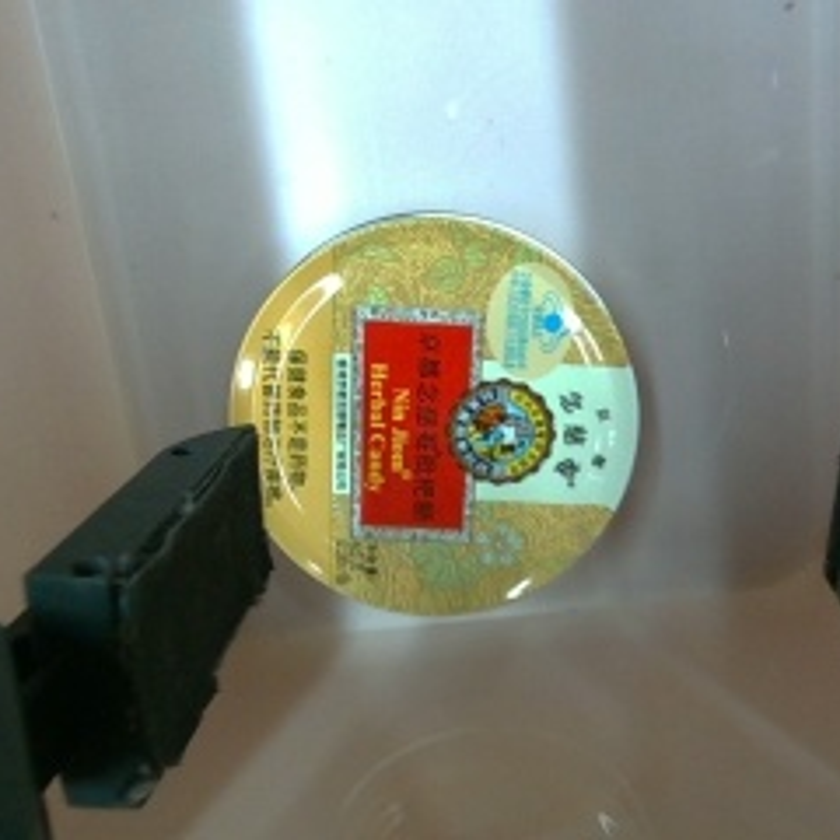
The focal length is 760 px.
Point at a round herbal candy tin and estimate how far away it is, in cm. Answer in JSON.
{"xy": [435, 393], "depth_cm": 12.6}
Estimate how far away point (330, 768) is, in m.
0.124
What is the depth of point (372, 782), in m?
0.120
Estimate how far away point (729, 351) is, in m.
0.152
